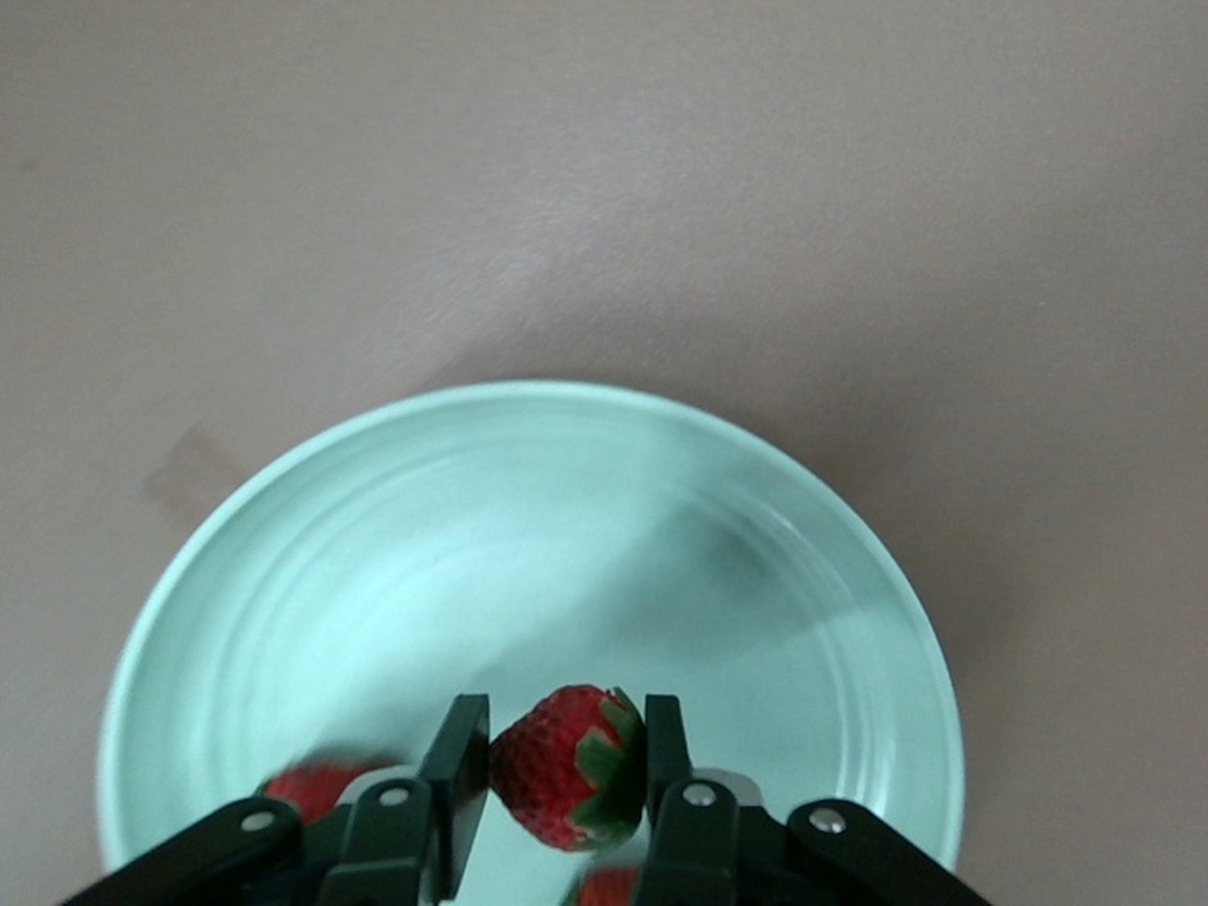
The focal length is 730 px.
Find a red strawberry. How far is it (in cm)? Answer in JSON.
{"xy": [563, 765], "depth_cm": 13.9}
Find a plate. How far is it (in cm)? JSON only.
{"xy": [569, 512], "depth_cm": 18.0}
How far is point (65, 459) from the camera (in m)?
0.181
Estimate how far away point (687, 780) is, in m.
0.121
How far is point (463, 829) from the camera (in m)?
0.135
